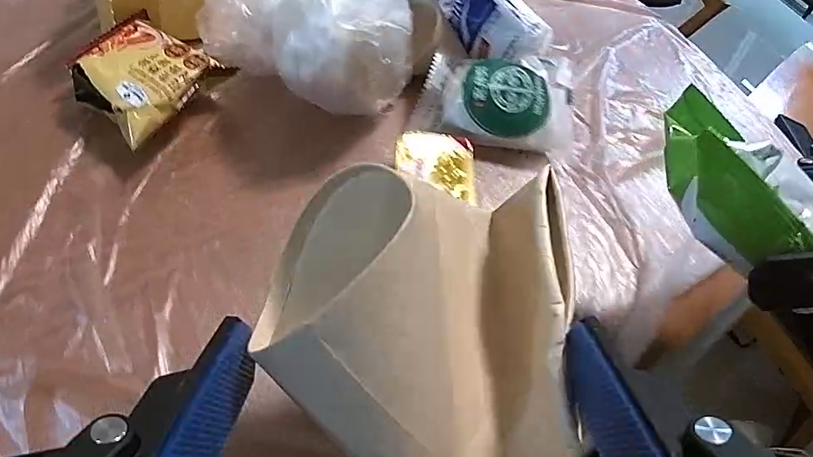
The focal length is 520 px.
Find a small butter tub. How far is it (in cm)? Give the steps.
Location: (435, 162)
Opposite edges: (399, 139), (475, 177)
Apparent size = √((475 - 399)² + (177 - 139)²) = 85 px
Actual size ≈ 4.0 cm
Distance = focal length · actual size / apparent size = 520 · 4.0 / 85 = 24.5 cm
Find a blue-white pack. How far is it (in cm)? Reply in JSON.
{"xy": [489, 11], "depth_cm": 26.0}
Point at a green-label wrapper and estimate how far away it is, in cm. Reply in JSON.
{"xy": [506, 99], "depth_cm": 25.2}
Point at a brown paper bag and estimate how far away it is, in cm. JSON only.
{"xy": [430, 325], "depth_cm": 9.5}
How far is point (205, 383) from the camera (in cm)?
8.6
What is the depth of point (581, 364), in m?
0.101
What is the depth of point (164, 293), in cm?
18.2
